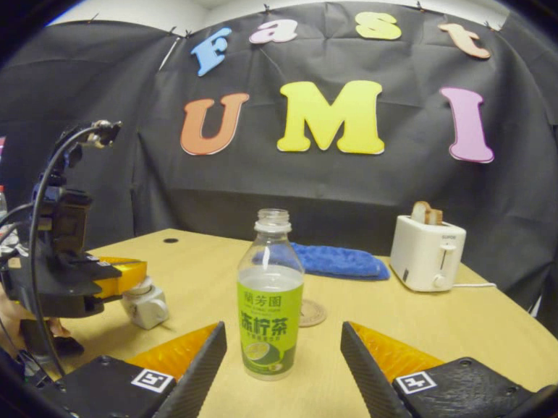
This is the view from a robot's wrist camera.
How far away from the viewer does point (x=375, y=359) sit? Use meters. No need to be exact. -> Looks like 0.08 meters.
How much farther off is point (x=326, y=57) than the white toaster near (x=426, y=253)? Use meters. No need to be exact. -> 0.32 meters, approximately.
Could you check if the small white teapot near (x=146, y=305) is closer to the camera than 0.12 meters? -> No
